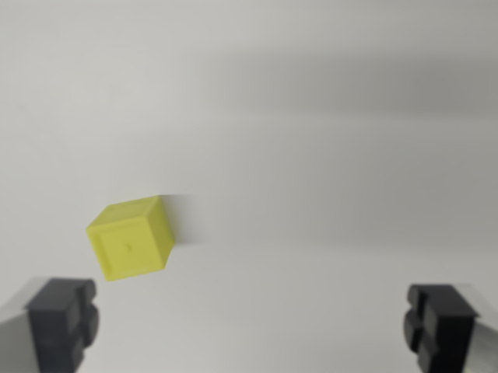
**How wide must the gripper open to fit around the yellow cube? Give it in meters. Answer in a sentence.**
My estimate is 0.071 m.

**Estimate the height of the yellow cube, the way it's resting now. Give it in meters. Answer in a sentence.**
I'd say 0.050 m.

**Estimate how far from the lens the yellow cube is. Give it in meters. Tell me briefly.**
Around 0.349 m.

